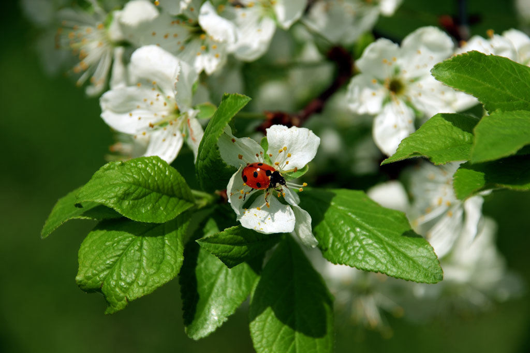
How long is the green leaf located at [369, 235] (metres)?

0.028 metres.

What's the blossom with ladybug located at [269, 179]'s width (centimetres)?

1.7 centimetres.

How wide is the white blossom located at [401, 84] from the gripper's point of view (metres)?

0.026 metres.

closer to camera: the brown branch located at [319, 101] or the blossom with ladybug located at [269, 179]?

The blossom with ladybug.

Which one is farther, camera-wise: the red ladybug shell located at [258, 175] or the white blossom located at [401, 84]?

The white blossom.

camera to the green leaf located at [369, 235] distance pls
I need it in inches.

4.7 inches.

